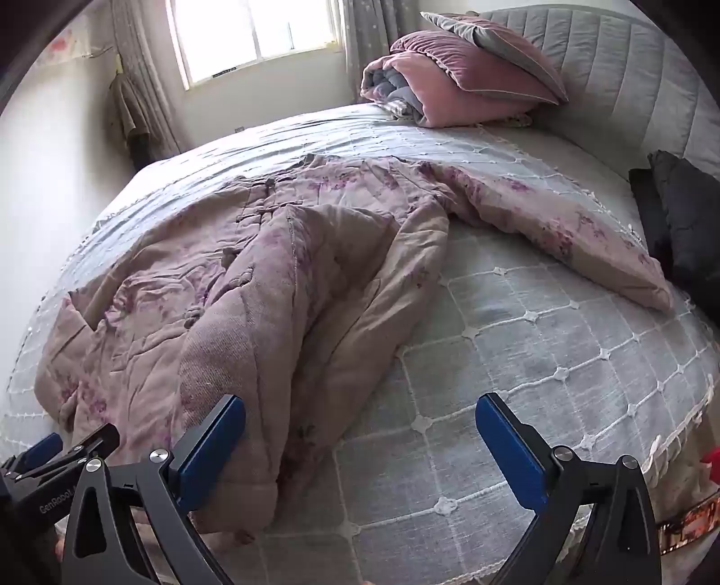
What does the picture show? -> A pink floral padded jacket lies spread out on a bed with a pale grey cover, with gripper jaws in the foreground and pillows and a window behind.
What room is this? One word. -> Bedroom
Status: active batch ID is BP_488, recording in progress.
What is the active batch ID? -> The active batch ID is BP_488.
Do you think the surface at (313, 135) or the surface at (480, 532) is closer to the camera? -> The surface at (480, 532).
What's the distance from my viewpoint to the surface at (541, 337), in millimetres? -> 237 millimetres.
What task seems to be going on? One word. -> Folding
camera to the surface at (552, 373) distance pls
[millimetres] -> 212 millimetres.
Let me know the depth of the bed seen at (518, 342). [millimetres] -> 239 millimetres.
